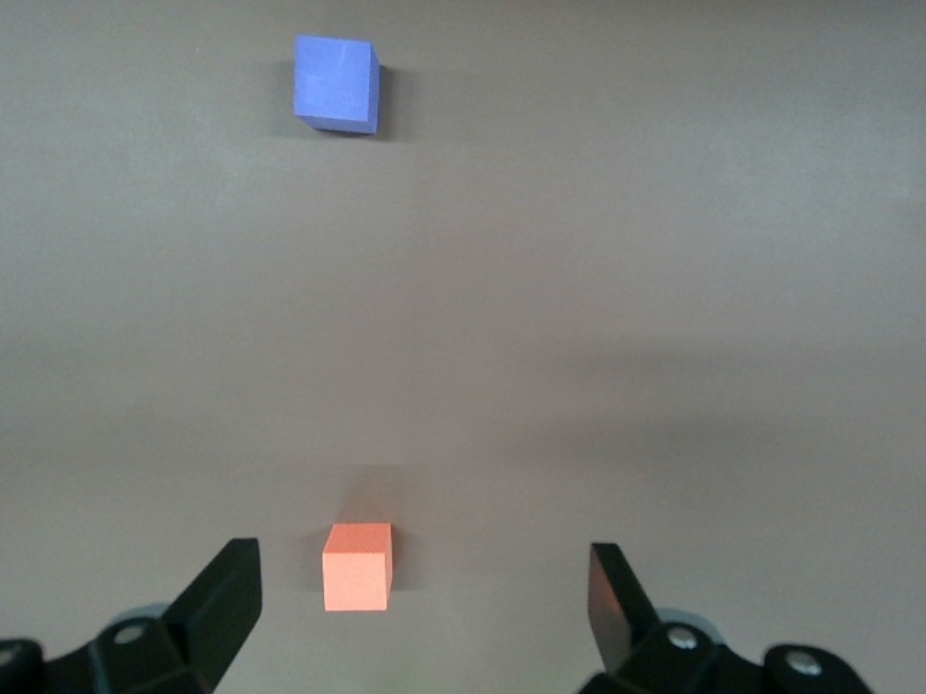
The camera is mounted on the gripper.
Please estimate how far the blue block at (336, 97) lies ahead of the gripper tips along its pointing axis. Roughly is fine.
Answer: The blue block at (336, 97): 32 centimeters.
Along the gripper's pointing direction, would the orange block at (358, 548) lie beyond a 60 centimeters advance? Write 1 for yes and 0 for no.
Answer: 0
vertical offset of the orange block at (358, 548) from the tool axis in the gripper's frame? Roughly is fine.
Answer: It's 18 centimeters down.
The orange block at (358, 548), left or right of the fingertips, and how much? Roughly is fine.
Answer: Should be 9 centimeters left.
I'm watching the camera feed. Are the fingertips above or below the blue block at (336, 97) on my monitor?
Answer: In the 2D image, the fingertips are below the blue block at (336, 97).
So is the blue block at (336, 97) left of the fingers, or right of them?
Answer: Pretty sure it's left.
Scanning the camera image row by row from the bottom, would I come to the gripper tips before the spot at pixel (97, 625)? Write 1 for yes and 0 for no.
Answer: 0.
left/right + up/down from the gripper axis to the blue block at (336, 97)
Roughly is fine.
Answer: Go 9 centimeters left and 23 centimeters up.
